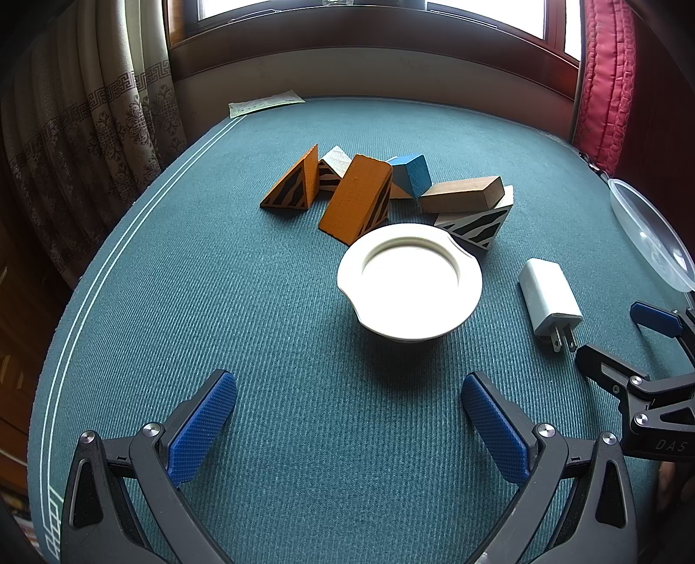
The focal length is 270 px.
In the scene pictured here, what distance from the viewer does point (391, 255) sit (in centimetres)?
13.2

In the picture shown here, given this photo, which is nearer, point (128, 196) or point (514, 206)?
point (514, 206)

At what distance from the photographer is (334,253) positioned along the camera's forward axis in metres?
0.163

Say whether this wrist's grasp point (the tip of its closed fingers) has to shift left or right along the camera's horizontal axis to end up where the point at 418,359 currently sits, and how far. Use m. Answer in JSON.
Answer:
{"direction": "right", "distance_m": 0.034}

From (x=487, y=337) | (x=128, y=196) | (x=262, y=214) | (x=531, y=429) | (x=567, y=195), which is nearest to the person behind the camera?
(x=531, y=429)

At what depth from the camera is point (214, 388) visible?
0.093 metres

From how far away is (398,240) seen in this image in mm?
134

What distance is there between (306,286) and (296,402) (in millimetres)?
64

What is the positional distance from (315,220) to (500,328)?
0.459 feet

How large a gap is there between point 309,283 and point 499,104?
668mm

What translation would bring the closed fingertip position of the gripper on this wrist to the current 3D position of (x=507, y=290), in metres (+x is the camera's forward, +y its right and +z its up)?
(0.015, 0.100, 0.037)

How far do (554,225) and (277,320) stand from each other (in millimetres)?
251

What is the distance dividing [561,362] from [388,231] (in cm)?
12.7

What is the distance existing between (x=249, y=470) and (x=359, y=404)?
0.057 m

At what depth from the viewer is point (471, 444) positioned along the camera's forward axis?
0.095 meters

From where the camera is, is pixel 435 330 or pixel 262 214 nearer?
pixel 435 330

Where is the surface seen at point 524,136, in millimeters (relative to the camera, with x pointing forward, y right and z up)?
(363, 338, 302)

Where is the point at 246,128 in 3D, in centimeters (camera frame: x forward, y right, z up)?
(33.7, -15.8, 25.8)

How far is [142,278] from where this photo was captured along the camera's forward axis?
6.05 inches

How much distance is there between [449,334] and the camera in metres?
0.129

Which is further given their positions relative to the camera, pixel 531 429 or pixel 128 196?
pixel 128 196

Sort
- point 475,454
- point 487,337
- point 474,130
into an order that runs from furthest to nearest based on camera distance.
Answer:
point 474,130
point 487,337
point 475,454

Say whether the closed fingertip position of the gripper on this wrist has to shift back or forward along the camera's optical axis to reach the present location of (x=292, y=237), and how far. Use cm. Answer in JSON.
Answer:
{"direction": "forward", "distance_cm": 4.2}

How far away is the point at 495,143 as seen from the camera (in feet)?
1.008

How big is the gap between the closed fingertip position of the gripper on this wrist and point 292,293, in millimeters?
48

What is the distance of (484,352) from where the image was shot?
12.2cm

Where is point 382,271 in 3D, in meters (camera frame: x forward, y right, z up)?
(0.128, 0.017, 0.011)
